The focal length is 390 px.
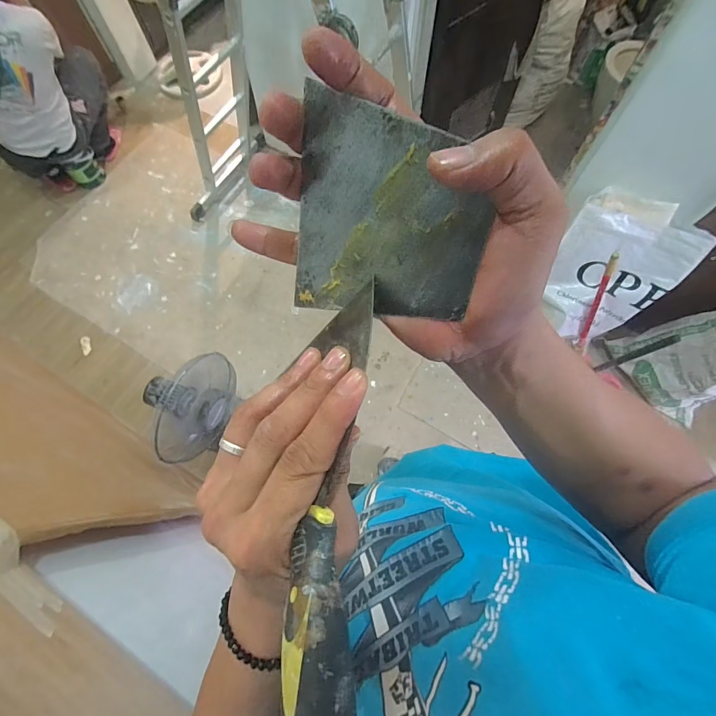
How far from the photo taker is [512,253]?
0.557 ft

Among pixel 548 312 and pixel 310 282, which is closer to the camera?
pixel 310 282

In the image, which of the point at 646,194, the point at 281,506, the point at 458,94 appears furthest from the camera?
the point at 458,94

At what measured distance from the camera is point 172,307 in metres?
2.000

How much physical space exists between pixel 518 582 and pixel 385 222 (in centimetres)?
22.7

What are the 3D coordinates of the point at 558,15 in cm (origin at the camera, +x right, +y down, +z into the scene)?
(91.4, -156.0, 176.9)

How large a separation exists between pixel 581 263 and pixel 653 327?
0.509 metres

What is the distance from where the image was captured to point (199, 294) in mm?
1985

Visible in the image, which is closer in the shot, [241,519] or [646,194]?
[241,519]

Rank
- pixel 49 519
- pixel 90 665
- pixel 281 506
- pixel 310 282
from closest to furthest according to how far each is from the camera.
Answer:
pixel 281 506 → pixel 310 282 → pixel 90 665 → pixel 49 519

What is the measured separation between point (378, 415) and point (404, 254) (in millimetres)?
1650

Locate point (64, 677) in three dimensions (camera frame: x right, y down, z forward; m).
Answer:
(-0.312, 0.341, 0.413)

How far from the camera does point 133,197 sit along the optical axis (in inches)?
84.68

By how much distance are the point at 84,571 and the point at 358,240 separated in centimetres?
74.1

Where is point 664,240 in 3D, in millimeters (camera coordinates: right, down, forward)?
(1033, -395, 1308)

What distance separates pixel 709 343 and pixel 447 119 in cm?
149.2

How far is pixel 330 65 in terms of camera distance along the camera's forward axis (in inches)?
6.21

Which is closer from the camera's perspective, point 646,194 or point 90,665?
point 90,665

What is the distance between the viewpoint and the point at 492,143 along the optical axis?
14.6cm

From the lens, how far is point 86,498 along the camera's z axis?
2.388 feet

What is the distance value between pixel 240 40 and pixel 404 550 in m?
2.003

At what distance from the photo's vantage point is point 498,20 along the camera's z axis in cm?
156.4

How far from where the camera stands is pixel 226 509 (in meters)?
0.187
